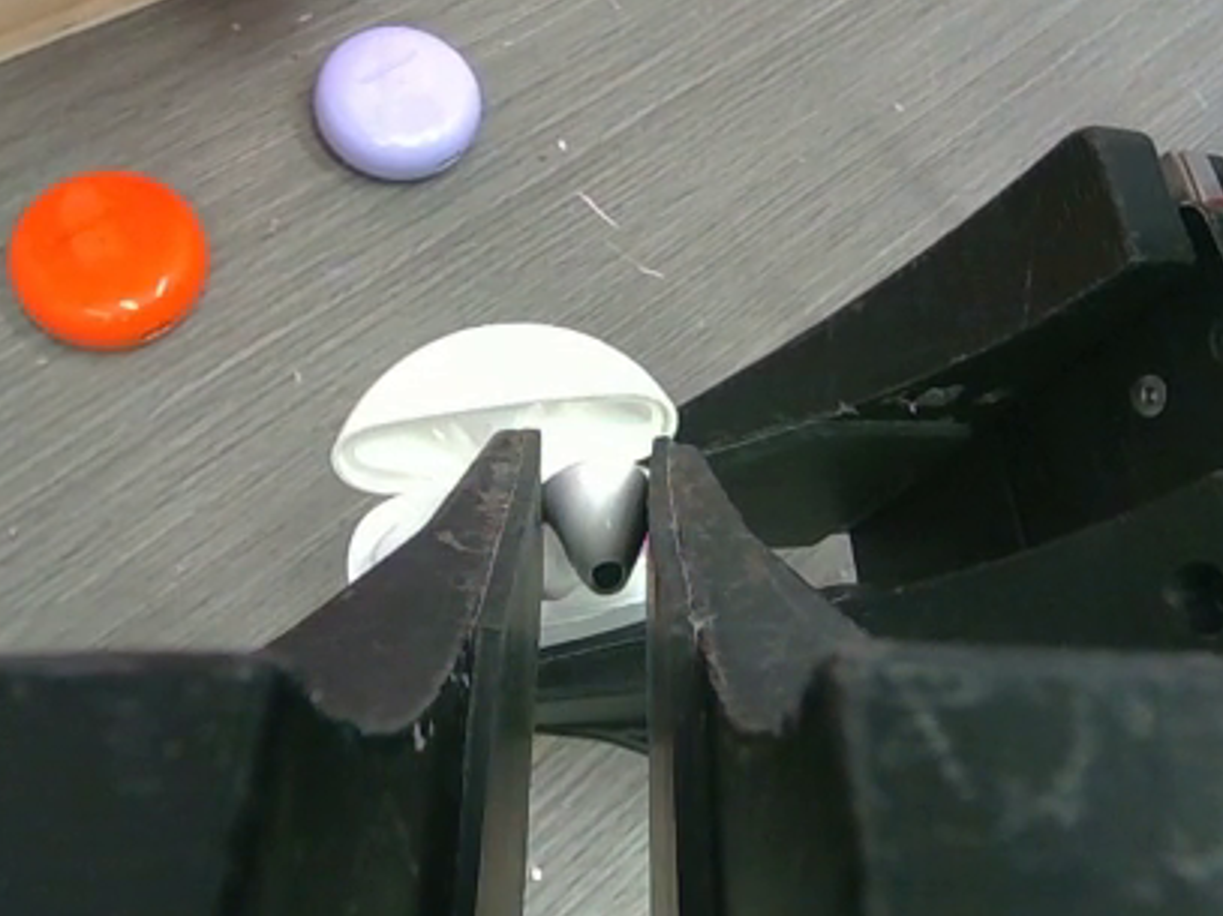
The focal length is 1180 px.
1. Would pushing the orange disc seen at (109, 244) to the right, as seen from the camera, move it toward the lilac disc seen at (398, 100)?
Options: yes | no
yes
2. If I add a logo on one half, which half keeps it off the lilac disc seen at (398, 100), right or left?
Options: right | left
right
